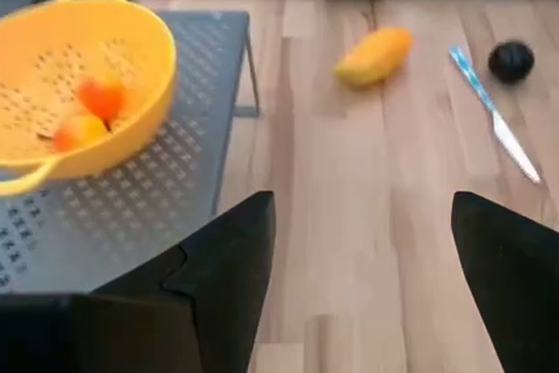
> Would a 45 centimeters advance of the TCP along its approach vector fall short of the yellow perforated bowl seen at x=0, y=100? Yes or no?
no
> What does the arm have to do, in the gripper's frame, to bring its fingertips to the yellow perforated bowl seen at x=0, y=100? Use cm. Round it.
25 centimeters left; 2 centimeters down; 20 centimeters forward
